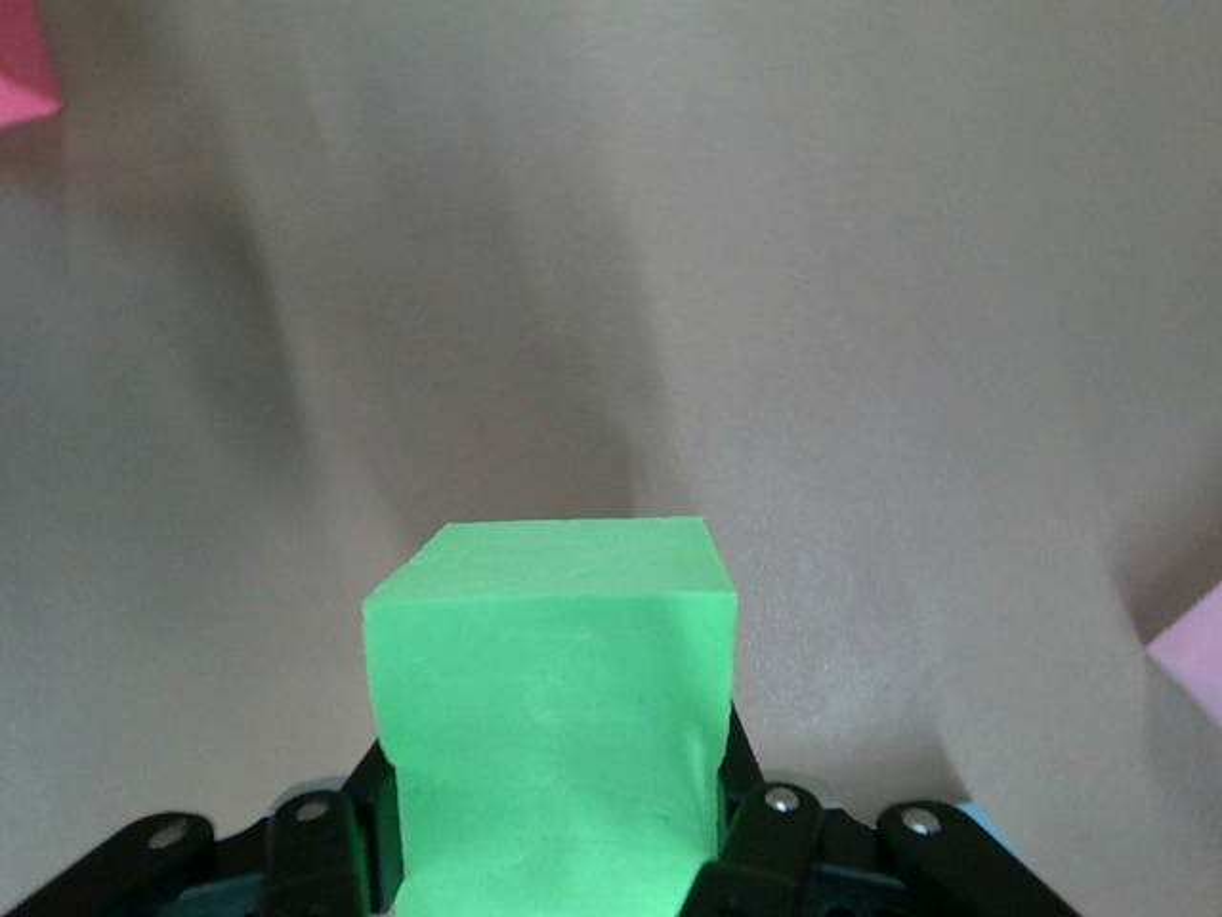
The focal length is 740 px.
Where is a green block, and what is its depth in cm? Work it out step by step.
Position in the image: (554, 658)
Opposite edges: (377, 717), (728, 717)
Size in the image = 728 − 377 = 351 px
Real size ≈ 5.6 cm
Distance = focal length × real size ÷ size in the image = 740 × 5.6 ÷ 351 = 11.8 cm
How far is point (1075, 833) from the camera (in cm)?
23.8
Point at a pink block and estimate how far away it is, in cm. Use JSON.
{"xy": [1186, 650], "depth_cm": 23.1}
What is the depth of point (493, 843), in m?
0.119
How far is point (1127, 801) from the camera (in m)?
0.237
